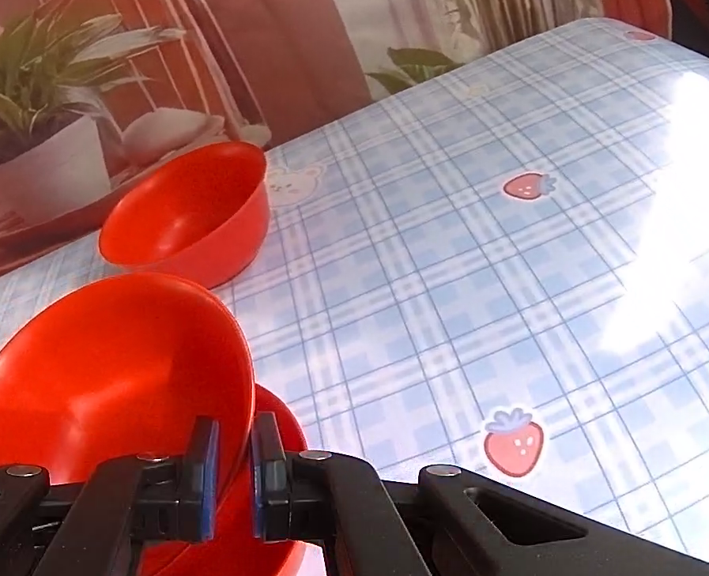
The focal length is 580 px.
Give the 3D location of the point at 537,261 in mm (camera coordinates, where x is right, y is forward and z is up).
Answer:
(93, 289, 13)

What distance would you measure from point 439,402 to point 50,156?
0.470 m

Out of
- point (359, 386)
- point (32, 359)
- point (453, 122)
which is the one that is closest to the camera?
point (32, 359)

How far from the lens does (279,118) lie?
1.934ft

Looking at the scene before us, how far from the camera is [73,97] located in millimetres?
499

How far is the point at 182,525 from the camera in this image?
0.284 feet

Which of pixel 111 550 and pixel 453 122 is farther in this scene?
pixel 453 122

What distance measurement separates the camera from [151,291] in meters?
0.181

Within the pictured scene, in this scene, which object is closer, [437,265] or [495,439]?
[495,439]

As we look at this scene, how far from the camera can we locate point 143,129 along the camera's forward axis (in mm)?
545

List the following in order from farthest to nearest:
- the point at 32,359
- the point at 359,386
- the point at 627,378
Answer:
the point at 359,386 > the point at 627,378 > the point at 32,359

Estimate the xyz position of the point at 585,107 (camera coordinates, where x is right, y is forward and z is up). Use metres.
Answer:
(0.160, 0.367, 0.119)

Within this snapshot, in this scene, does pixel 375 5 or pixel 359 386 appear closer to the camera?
pixel 359 386

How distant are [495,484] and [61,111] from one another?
0.550 metres

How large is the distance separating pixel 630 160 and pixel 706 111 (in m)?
0.079

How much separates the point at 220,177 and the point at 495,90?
213 millimetres

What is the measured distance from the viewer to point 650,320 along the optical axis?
24.3cm

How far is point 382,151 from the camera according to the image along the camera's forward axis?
1.336 ft

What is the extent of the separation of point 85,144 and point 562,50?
0.451 m

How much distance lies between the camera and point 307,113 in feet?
1.942

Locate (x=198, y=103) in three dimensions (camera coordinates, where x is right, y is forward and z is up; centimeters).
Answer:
(-14.9, 55.2, 18.3)

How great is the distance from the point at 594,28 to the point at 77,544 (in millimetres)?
522

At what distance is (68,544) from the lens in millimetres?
62
